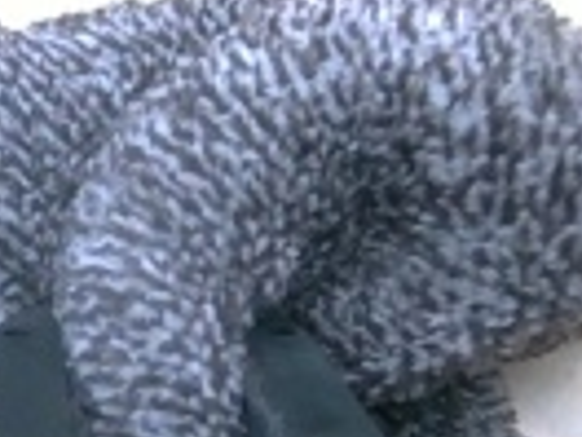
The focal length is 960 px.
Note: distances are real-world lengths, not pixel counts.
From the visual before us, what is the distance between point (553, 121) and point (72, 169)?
43mm

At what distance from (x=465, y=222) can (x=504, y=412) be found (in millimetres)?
25

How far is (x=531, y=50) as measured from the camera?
0.091 meters

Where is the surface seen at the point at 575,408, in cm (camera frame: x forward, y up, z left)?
(12.5, -2.3, -3.3)

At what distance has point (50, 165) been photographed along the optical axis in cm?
9.3

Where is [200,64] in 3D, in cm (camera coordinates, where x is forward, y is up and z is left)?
(8.5, 1.3, 0.8)

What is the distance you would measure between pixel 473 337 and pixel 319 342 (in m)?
0.013

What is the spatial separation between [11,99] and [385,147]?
0.121 feet

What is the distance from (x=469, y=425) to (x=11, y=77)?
5.8cm

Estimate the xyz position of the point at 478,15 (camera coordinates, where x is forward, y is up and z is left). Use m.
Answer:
(0.091, 0.017, -0.015)

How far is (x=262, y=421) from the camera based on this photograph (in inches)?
2.90

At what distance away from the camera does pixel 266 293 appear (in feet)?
0.279

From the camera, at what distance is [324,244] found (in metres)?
0.089

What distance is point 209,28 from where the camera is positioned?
9.6cm

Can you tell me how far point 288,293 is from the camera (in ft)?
0.293

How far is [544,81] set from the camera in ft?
0.298

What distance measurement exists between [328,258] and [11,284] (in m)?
0.030

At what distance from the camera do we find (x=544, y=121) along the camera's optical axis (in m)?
0.090
